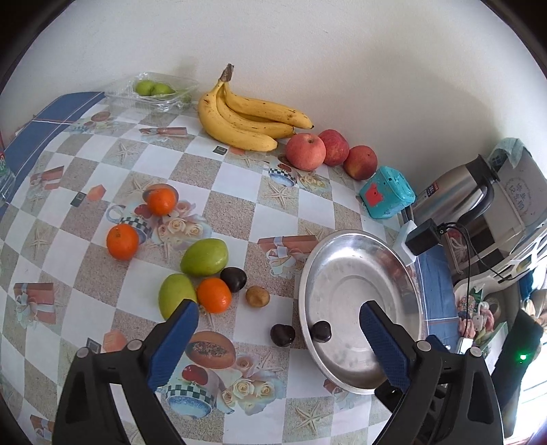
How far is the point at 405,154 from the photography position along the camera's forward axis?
1.505 feet

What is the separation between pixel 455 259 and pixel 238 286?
2.200ft

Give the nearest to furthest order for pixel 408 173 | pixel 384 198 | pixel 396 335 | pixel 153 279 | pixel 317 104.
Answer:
pixel 396 335 < pixel 153 279 < pixel 384 198 < pixel 317 104 < pixel 408 173

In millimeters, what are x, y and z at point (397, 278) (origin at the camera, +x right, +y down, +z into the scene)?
(209, 65, 320)

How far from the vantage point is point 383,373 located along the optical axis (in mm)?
227

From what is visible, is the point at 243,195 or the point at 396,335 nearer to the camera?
the point at 396,335

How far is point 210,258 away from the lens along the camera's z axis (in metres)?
0.204

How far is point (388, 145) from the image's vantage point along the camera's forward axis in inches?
17.73

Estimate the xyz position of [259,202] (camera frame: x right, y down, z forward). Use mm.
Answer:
(-26, -56, 299)

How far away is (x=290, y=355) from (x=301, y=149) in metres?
0.314

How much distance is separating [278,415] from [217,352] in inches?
4.00

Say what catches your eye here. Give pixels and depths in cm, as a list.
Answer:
- bowl (404, 276): 31.3 cm
- kiwi (257, 296): 21.5 cm

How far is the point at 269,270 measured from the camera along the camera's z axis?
25.8cm

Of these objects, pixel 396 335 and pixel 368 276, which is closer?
pixel 396 335

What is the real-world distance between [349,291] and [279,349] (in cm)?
13.6

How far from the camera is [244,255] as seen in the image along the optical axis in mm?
256

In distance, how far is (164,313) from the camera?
0.165 meters

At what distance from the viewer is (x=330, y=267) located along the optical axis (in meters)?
0.293
